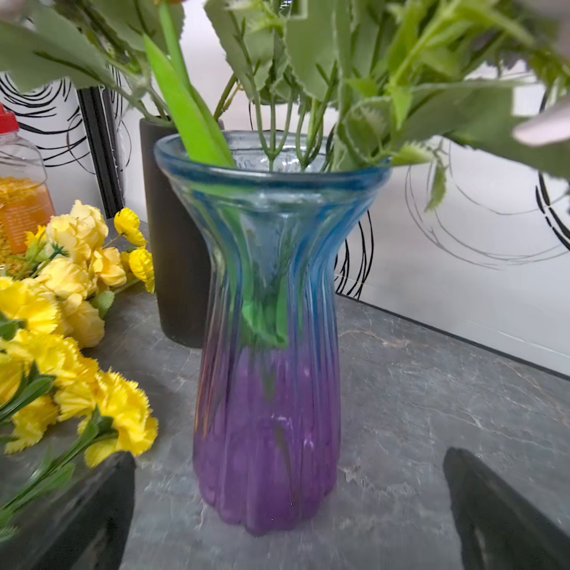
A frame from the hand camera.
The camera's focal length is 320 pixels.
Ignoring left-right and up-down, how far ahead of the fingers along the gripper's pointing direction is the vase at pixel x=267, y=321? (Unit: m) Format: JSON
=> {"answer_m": 0.069}
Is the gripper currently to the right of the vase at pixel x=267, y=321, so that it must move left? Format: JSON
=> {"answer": true}
